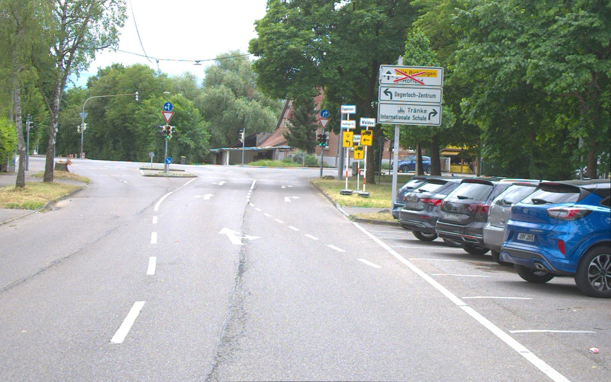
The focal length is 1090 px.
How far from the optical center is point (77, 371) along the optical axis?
8406 millimetres

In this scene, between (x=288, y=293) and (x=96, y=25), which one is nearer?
(x=288, y=293)

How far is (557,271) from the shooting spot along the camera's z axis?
1372cm

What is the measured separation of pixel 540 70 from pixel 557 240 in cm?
1277

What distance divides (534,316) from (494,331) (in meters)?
1.47

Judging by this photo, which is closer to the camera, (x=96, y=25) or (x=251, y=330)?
(x=251, y=330)

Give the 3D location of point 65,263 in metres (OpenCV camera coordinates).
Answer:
(-3.81, 1.21, 17.42)

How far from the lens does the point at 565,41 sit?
88.3 ft

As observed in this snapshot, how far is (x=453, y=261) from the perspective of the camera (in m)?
18.0

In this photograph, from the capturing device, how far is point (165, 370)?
8311mm

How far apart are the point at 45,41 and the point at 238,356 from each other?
34.1 metres

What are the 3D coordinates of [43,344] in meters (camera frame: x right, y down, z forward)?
(-2.30, 1.38, 9.64)

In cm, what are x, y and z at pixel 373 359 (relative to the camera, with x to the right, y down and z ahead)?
(56, 138, 880)

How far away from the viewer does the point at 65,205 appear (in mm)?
34550

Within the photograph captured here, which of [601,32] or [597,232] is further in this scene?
[601,32]

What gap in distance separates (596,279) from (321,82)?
4228 centimetres

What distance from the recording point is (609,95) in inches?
1052

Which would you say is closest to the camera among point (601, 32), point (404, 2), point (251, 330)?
point (251, 330)

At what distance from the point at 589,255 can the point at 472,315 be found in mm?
2853

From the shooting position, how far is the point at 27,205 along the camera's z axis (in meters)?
33.6

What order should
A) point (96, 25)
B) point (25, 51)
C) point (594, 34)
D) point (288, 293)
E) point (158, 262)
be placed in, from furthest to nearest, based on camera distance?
point (96, 25)
point (25, 51)
point (594, 34)
point (158, 262)
point (288, 293)

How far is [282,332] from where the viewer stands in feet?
33.5

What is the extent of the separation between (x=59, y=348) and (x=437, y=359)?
3.32 metres
